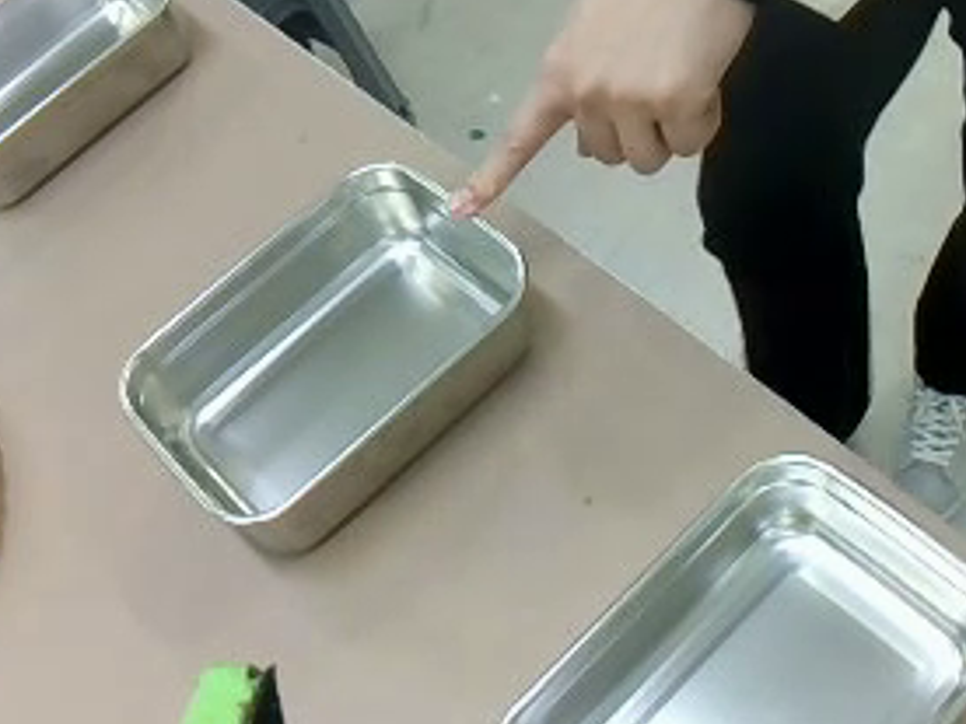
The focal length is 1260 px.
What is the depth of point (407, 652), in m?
0.543
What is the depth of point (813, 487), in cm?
50.8
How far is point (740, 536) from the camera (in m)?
0.511
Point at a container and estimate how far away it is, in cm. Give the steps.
Location: (334, 355)
Opposite edges: (187, 482), (480, 222)
Apparent size = √((480 - 187)² + (482 - 222)²) = 392 px
True size ≈ 19.1 cm
Distance = focal length · true size / apparent size = 1260 · 19.1 / 392 = 61.4 cm
